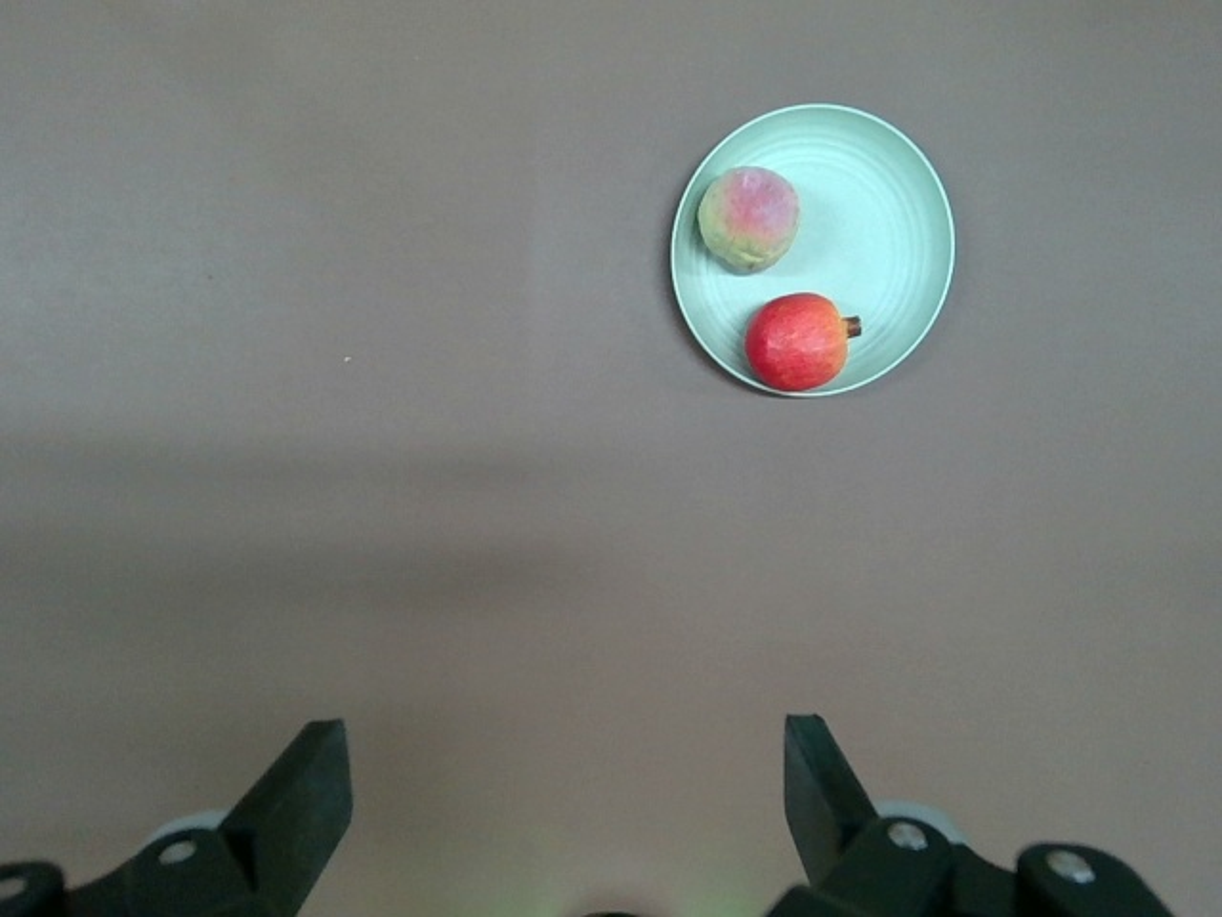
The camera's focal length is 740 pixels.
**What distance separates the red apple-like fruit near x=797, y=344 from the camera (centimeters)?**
About 54.8 centimeters

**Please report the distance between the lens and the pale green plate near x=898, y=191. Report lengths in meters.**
About 0.584 meters

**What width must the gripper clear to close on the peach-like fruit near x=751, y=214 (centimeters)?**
About 7.3 centimeters

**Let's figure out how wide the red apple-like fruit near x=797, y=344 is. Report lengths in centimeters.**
About 7.6 centimeters

